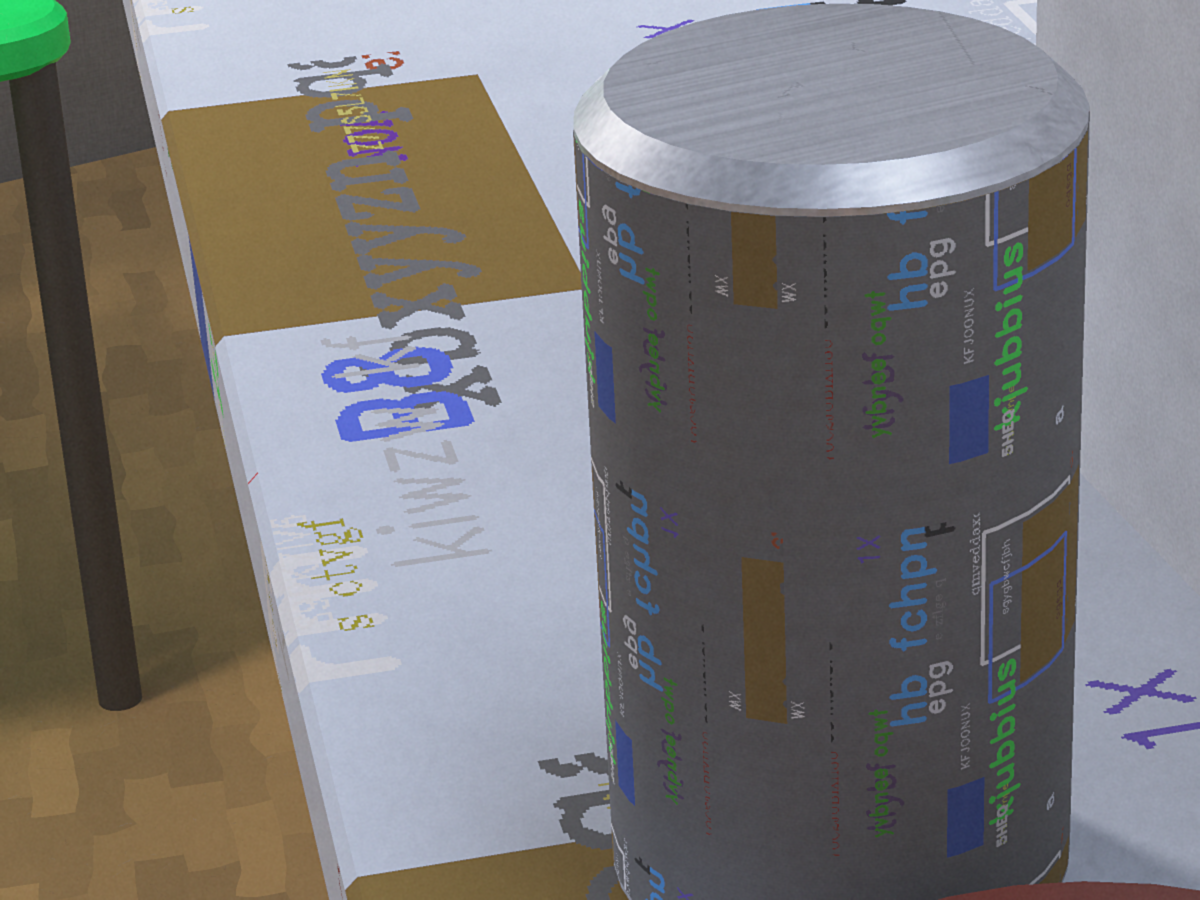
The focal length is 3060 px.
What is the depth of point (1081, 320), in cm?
39.6
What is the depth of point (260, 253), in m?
0.658
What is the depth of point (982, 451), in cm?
38.4
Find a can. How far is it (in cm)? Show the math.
Pixel: (835, 451)
Endpoints: (591, 452), (1080, 452)
Size in the image = 1080 - 591 = 489 px
Actual size ~ 6.4 cm
Distance from the camera = focal length * actual size / size in the image = 3060 * 6.4 / 489 = 40.0 cm
